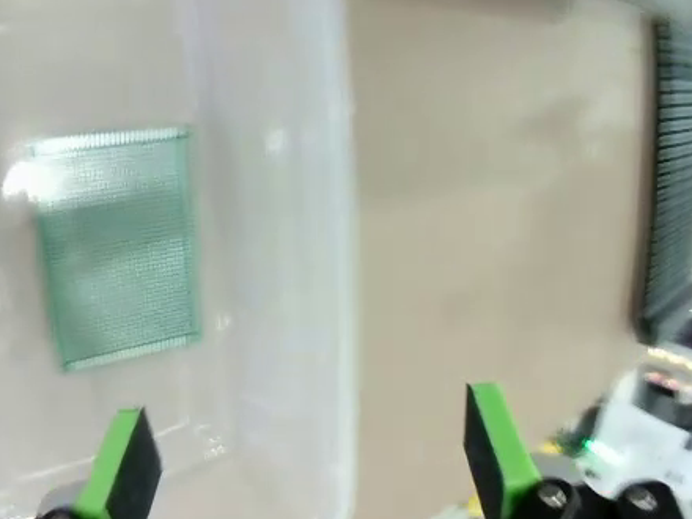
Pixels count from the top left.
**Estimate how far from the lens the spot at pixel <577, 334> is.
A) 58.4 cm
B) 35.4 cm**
A)

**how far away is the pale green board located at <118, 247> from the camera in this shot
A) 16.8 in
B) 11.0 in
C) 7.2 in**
B)

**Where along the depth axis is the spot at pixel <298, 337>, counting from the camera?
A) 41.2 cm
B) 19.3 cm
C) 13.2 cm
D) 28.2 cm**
D)

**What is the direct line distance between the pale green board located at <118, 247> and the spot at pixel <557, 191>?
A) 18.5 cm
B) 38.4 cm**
B)

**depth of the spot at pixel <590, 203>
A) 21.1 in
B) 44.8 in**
A)

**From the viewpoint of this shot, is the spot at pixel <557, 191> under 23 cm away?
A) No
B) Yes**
A)

